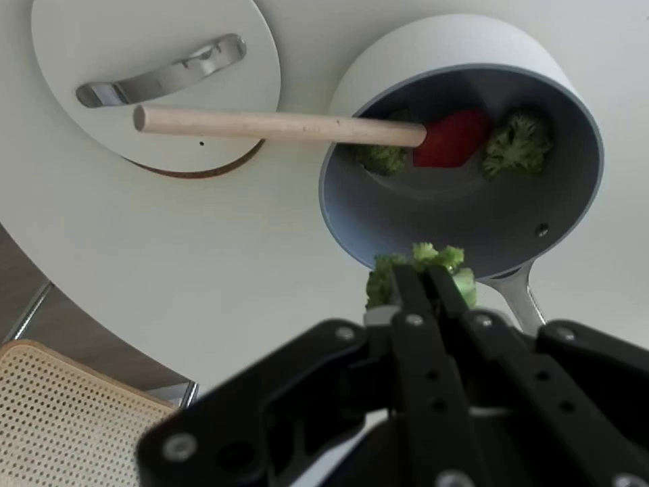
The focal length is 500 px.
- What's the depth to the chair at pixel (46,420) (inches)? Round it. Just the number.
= 42
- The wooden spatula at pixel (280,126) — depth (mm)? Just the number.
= 272
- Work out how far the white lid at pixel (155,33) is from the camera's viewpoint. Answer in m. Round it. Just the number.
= 0.40
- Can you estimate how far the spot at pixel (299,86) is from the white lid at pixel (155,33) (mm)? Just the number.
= 124
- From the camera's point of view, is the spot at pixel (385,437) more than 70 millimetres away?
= yes
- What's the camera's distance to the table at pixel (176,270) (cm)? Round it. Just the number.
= 62
